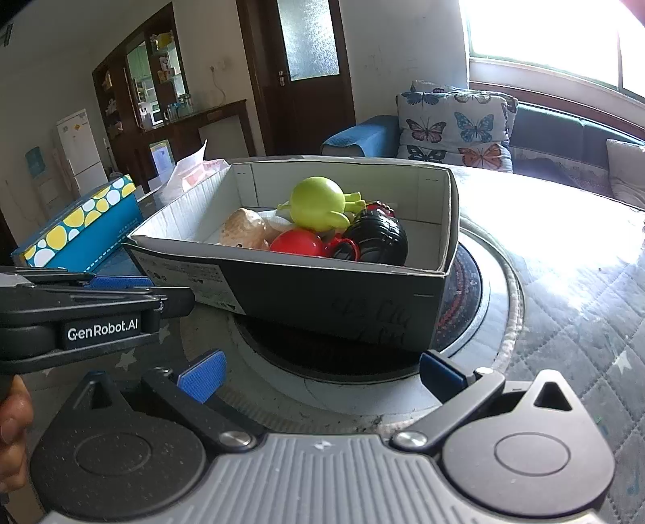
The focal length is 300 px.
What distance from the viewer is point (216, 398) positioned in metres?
0.183

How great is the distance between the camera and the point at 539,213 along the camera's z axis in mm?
315

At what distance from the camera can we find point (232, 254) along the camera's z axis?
0.190 meters

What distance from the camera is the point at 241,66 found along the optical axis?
1.936 m

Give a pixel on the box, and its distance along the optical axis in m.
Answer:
(322, 290), 0.180 m

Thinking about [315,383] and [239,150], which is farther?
[239,150]

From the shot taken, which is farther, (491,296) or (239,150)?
(239,150)

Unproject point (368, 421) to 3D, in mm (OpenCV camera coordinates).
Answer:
(27, 83, 159)

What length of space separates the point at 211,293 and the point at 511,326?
0.780ft

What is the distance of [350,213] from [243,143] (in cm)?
252.9

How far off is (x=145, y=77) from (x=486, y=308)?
169.71 inches

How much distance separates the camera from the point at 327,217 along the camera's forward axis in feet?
0.786

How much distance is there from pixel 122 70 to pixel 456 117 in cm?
400.3

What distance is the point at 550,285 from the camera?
0.710ft

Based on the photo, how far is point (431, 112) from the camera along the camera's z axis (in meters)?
1.283

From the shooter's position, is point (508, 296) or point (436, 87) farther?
point (436, 87)

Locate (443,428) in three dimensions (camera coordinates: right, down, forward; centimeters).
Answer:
(2.8, 3.5, 6.0)

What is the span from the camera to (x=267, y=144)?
2330mm
